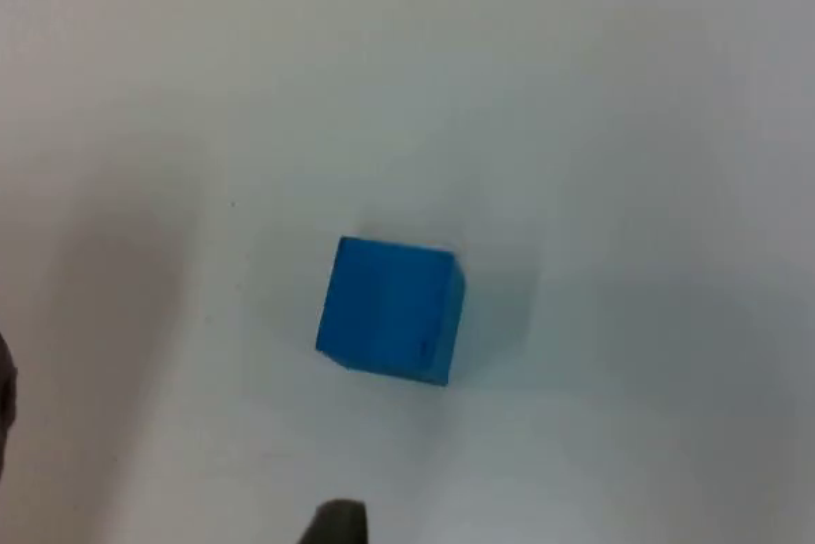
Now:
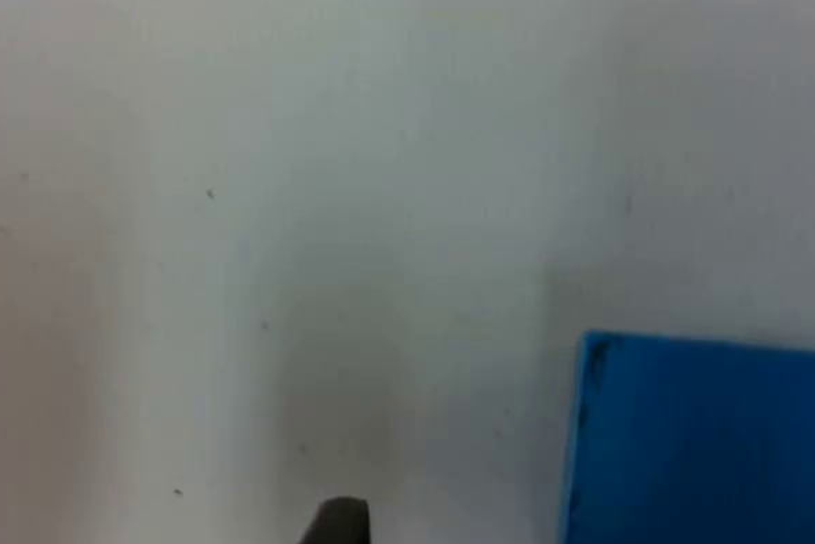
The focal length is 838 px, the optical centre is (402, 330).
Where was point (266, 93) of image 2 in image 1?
[270, 184]
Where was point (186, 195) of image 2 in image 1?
[235, 217]
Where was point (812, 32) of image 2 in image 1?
[458, 182]
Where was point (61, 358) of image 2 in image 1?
[179, 272]
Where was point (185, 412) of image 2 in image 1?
[223, 294]
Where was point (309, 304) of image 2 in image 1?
[275, 259]
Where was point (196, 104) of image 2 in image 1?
[243, 185]
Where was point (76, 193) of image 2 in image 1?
[193, 213]
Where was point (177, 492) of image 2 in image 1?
[216, 322]
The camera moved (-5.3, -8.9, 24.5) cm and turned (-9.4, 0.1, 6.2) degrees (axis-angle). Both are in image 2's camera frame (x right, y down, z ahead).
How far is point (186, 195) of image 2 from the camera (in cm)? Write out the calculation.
Same point in image 1: (235, 217)
Lens distortion: small
Without the rotation = (235, 217) rotated by (9.4, -0.1, -6.2) degrees = (208, 93)
Shift in y = 93 - 195 = -102 px
Pixels from centre = 93 - 330 = -237 px
Depth = (focal length * move down - pixels from centre * move ahead) / shift = (838 * (-8.9) - (-237) * 24.5) / (-102) = (-7458.2 - (-5806.5)) / (-102) = -1651.7 / (-102) = 16.2 cm
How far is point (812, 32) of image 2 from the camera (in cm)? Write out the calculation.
Same point in image 1: (458, 182)
Lens distortion: small
Without the rotation = (458, 182) rotated by (9.4, -0.1, -6.2) degrees = (434, 29)
Shift in x = 434 - 812 = -378 px
Pixels from centre = 434 - 402 = 32 px
Depth = (focal length * move right - pixels from centre * move ahead) / shift = (838 * (-5.3) - 32 * 24.5) / (-378) = (-4441.4 - 784) / (-378) = -5225.4 / (-378) = 13.8 cm
